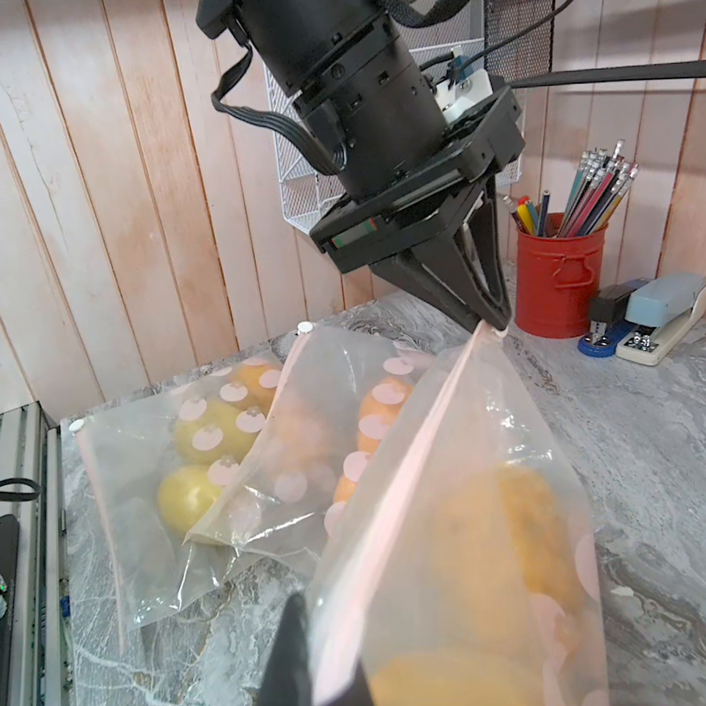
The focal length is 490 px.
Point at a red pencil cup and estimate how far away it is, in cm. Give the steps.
Pixel: (561, 264)
Edges: (557, 338), (561, 238)
Size in the image = √((561 - 557)² + (338 - 238)²) = 100 px
True size ≈ 11.3 cm
Depth = focal length · true size / size in the image = 490 · 11.3 / 100 = 55.4 cm
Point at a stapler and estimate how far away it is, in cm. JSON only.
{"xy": [668, 303], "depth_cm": 50.3}
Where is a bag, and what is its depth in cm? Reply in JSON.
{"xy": [282, 515], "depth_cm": 36.1}
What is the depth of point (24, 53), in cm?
53.5
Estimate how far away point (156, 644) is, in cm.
34.0
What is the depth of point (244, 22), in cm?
21.5
